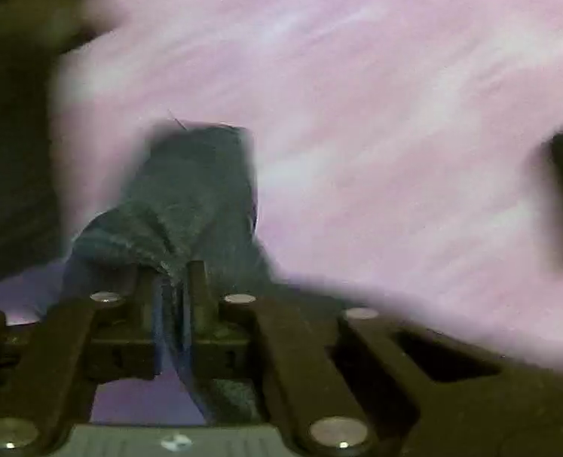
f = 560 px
Looking at this photo, what's the depth of point [314, 175], in inches? Reply in plain English.
Maybe 14.4 inches.
From this vantage point, how far off is point [434, 131], in inches? Reply in plain English.
15.0 inches or so.
Looking at this photo, what's the depth of point [546, 352], in inches? Reply in plain English.
About 12.4 inches.
